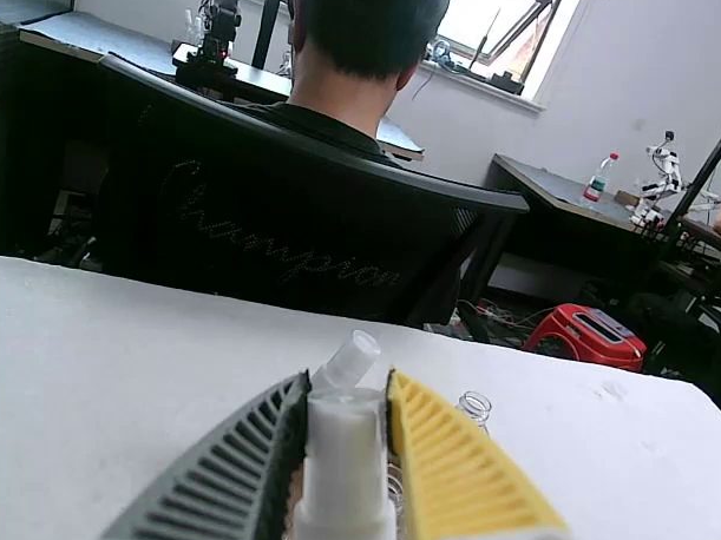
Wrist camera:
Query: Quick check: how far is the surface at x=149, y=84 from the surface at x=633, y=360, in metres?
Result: 1.47 meters
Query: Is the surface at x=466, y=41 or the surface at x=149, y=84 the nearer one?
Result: The surface at x=149, y=84
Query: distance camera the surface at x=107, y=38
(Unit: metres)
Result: 1.47 meters
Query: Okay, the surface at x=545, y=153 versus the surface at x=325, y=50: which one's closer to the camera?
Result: The surface at x=325, y=50
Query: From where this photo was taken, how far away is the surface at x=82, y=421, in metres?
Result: 0.36 meters
